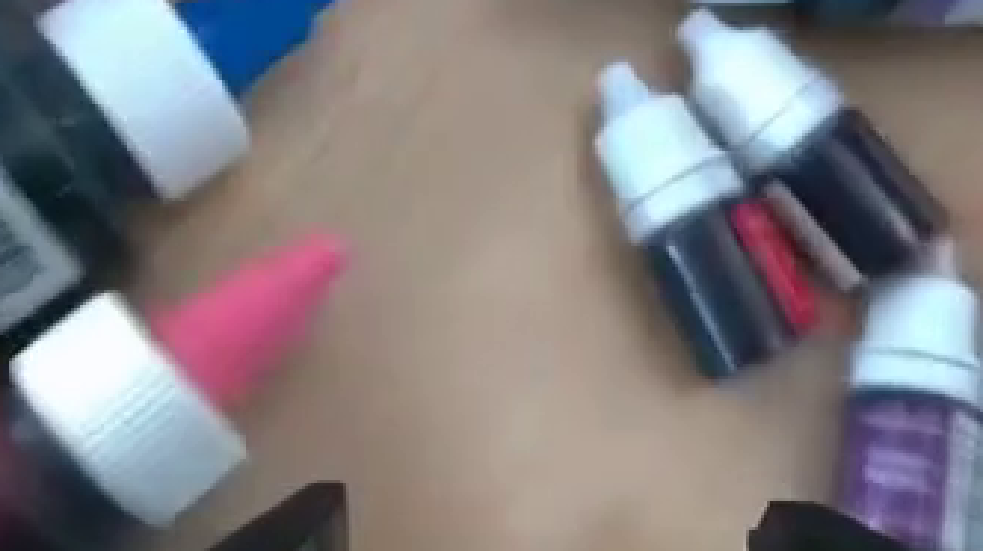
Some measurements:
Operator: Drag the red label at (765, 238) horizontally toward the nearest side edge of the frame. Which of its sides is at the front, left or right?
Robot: Right.
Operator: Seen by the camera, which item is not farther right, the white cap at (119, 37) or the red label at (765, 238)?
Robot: The white cap.
